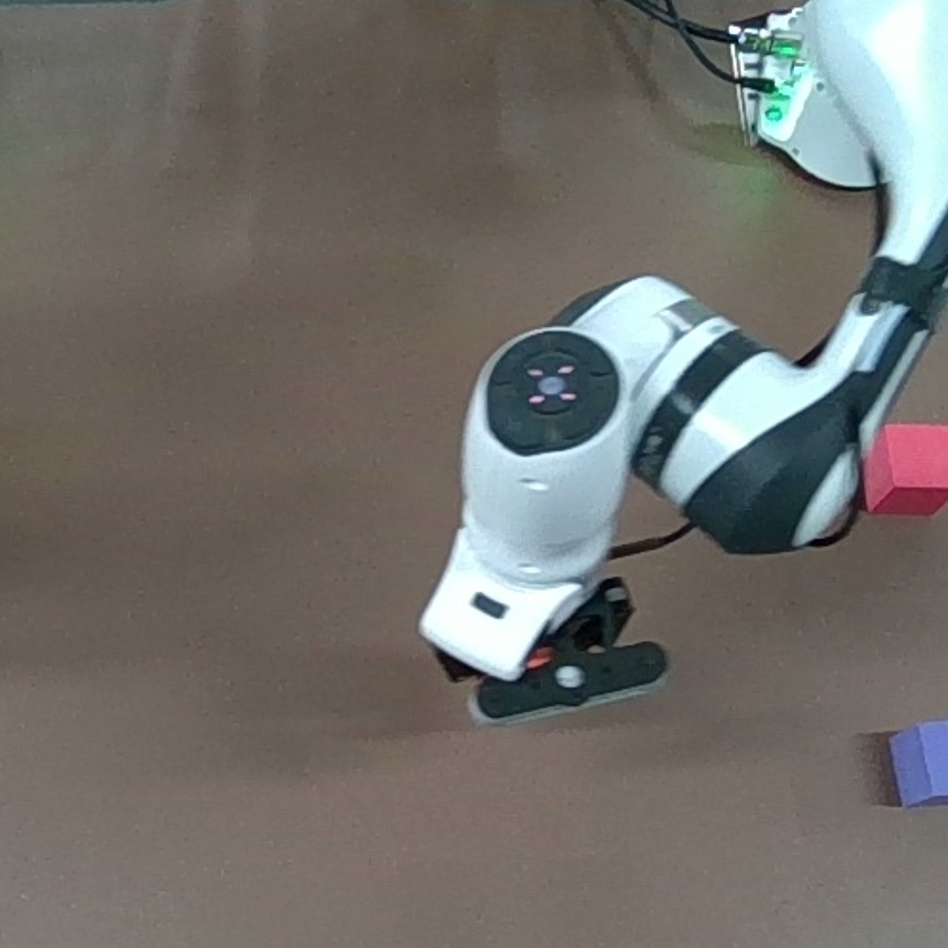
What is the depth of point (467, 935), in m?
1.02
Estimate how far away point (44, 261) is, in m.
1.26
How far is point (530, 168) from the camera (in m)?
1.29
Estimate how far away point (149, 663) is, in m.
1.12
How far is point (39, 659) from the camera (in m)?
1.12
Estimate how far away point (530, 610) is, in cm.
72.8
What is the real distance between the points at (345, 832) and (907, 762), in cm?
47.7
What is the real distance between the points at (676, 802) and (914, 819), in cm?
19.6
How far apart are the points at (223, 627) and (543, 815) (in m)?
0.32
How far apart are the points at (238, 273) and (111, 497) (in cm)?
26.5
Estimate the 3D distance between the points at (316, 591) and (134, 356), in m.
0.30
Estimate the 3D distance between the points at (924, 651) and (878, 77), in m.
0.63
